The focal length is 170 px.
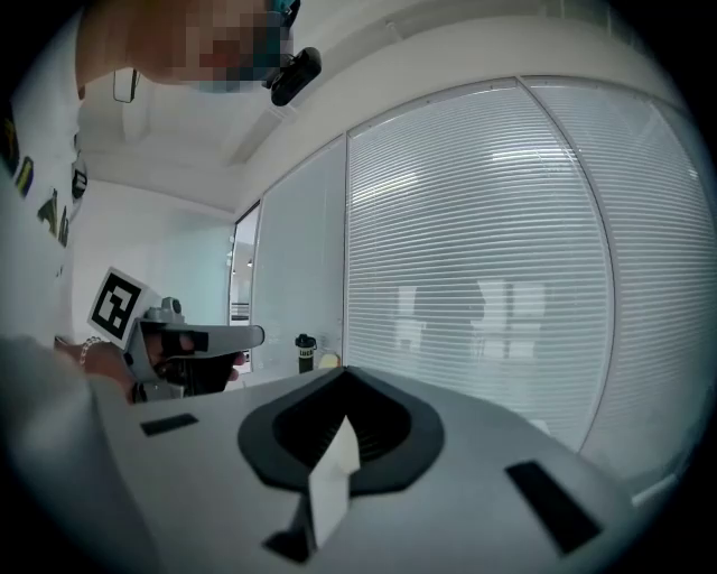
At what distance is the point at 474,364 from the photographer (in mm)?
485

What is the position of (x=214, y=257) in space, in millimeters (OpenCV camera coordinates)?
(-1920, -382, 1903)

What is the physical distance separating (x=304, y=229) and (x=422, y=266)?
80.4 centimetres

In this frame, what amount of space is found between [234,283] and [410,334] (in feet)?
7.79

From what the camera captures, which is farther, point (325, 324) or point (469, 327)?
point (325, 324)

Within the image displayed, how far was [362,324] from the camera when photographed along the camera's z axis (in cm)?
76.7

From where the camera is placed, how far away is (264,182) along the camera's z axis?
1553 mm

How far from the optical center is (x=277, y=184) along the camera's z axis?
1.39 m

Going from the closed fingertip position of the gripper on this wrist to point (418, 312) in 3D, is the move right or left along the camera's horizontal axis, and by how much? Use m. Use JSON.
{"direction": "right", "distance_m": 0.249}

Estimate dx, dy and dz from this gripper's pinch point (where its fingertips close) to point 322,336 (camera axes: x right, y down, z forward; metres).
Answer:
(-0.178, 0.232, 0.797)

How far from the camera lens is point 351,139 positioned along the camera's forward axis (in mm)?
910

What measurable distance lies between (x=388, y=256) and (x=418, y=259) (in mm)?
136

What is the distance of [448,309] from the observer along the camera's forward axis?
560mm

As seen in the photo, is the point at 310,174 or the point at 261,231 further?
the point at 261,231

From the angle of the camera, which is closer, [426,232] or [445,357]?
[445,357]

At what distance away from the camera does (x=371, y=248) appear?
2.549 ft

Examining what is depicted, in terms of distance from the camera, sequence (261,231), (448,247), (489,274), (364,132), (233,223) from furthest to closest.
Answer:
(233,223) > (261,231) > (364,132) > (448,247) > (489,274)

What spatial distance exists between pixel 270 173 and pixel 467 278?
2.00m

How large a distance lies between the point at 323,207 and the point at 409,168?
1.796 feet

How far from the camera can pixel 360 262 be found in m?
0.81

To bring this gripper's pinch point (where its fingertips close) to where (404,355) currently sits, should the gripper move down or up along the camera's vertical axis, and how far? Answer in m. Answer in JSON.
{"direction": "down", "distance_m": 0.231}

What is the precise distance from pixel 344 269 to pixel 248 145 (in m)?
2.74

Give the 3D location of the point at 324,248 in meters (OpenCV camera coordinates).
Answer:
(-0.179, -0.212, 0.948)

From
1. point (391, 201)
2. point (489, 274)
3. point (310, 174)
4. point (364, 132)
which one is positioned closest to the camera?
point (489, 274)

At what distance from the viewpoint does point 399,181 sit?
71.1 centimetres

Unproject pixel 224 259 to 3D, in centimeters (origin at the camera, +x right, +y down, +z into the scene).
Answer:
(-182.1, -35.9, 200.3)

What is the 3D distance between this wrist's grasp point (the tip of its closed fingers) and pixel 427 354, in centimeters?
59.4
